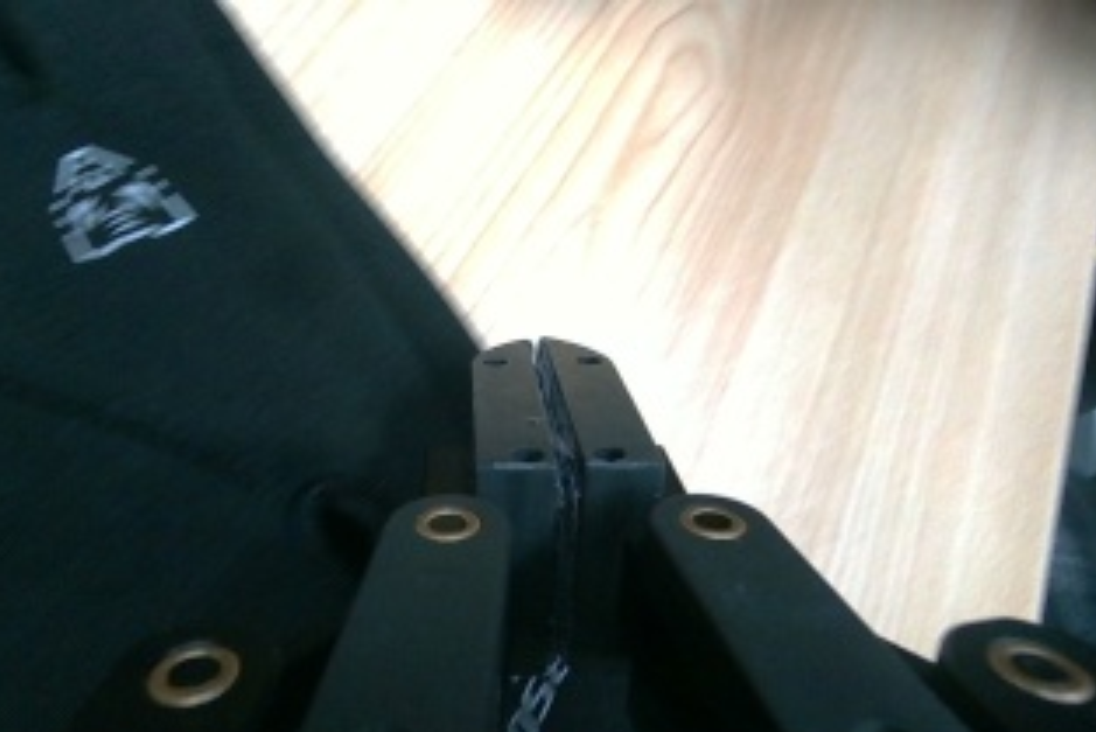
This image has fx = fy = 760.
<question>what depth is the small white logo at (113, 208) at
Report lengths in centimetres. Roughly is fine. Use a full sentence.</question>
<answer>Relative to the camera, the small white logo at (113, 208) sits at a depth of 10 cm.</answer>
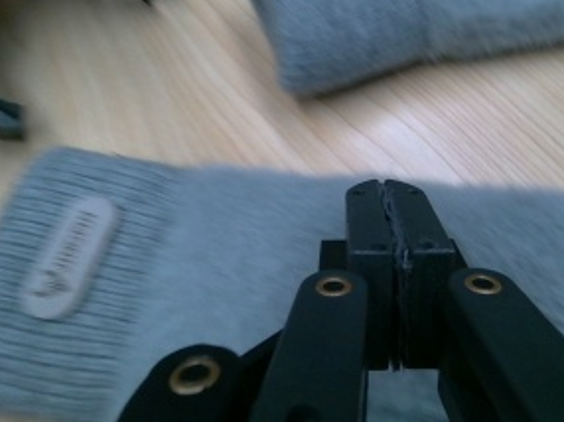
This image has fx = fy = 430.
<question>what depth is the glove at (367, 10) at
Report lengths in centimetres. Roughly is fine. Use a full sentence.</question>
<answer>Relative to the camera, the glove at (367, 10) sits at a depth of 17 cm.</answer>
